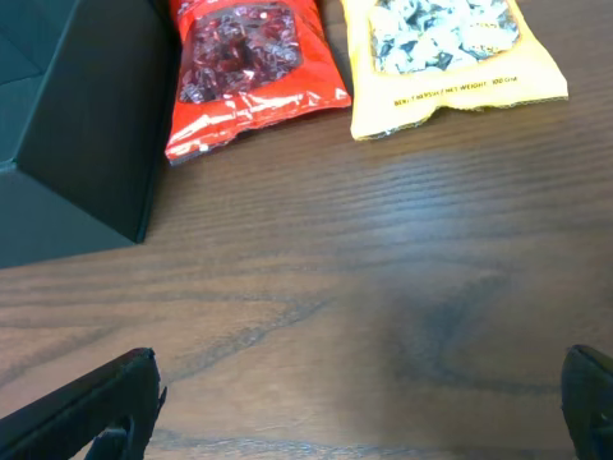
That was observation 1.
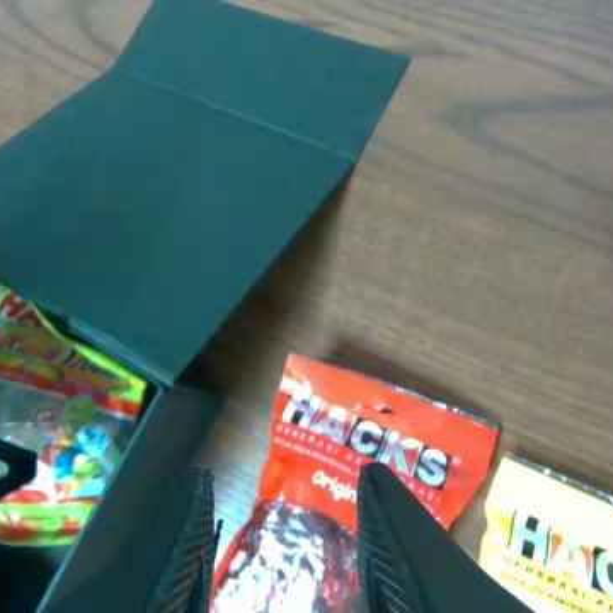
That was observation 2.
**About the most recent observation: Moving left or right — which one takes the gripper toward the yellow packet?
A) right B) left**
A

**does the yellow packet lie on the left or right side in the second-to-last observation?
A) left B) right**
B

